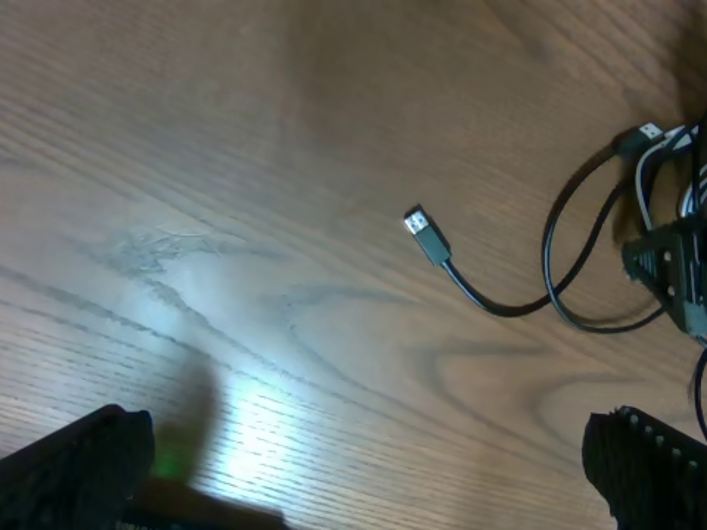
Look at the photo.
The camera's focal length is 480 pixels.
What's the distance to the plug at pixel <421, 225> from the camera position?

Approximately 0.320 meters

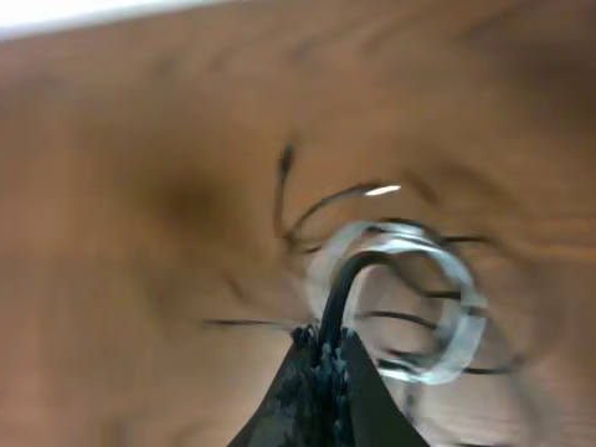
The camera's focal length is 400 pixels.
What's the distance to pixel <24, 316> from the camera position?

Approximately 0.574 meters

